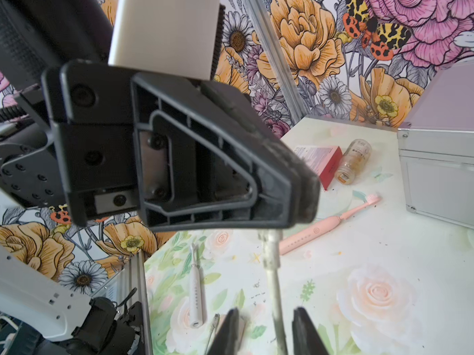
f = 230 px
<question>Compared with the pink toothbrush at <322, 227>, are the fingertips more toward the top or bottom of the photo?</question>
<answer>bottom</answer>
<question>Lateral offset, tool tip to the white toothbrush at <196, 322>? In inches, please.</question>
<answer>5.4in to the left</answer>
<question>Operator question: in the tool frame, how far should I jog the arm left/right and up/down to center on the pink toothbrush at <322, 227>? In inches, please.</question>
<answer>4.3in to the right; 6.9in down</answer>
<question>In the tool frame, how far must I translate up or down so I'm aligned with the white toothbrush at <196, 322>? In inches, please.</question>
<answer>13.0in down</answer>
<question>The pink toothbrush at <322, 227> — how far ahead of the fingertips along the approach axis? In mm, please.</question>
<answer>~306mm</answer>
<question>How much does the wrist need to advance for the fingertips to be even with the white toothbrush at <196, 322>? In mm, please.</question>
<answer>~223mm</answer>
